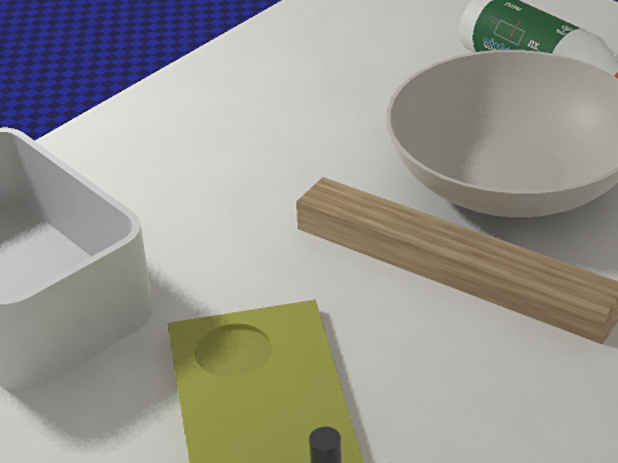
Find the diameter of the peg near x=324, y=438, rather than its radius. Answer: 0.017 meters
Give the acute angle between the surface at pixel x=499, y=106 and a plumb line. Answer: 49°
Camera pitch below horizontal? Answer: 38°
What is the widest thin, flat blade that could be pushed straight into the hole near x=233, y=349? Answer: 0.048 meters
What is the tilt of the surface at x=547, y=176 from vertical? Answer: 90°
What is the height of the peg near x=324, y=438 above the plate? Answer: 0.042 meters
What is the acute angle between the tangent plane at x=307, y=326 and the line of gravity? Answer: 90°
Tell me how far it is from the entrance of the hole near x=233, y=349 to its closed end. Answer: 0.004 meters
